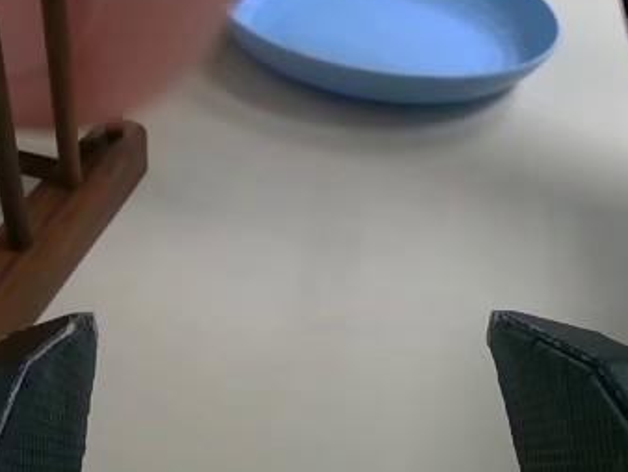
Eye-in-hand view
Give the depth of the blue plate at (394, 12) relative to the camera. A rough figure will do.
47 cm.
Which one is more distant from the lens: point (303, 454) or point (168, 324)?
Point (168, 324).
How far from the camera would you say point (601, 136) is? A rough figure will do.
39 cm.
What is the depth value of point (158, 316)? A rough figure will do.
24 cm.
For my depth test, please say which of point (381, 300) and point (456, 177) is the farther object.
Point (456, 177).
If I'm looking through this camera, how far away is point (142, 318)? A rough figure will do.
24 cm.
